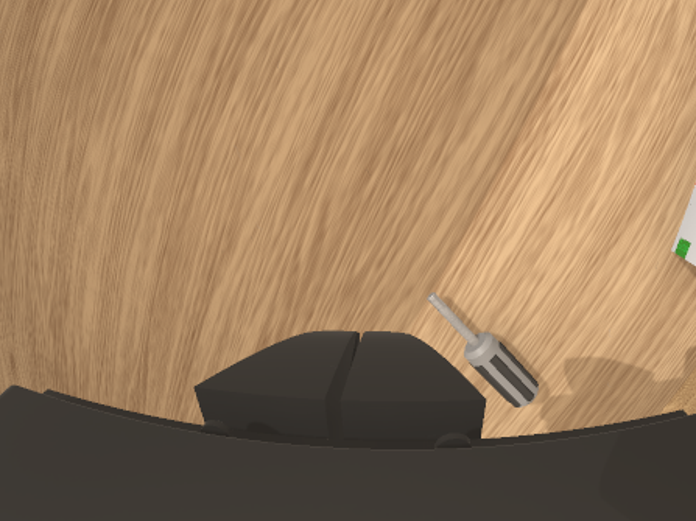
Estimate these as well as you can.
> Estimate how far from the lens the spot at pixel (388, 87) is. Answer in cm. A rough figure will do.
About 21cm.
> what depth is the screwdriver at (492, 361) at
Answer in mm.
235mm.
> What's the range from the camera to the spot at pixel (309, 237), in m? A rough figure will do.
0.25m from the camera.
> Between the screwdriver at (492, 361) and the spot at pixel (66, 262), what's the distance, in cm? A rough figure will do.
It comes to 33cm.
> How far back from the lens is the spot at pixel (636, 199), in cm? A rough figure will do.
I'd estimate 21cm.
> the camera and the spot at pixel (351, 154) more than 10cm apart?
yes
